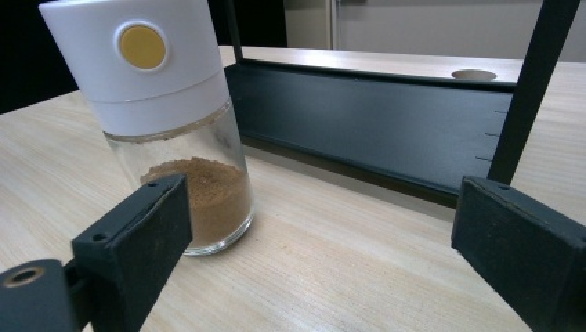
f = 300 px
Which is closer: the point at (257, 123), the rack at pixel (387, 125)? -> the rack at pixel (387, 125)
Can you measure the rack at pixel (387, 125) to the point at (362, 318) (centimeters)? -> 15.5 cm
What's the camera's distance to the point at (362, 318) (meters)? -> 0.139 m
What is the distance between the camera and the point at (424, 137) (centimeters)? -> 22.5 cm
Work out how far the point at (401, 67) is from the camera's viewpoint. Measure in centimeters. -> 37.1 cm
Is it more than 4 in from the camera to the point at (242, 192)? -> yes
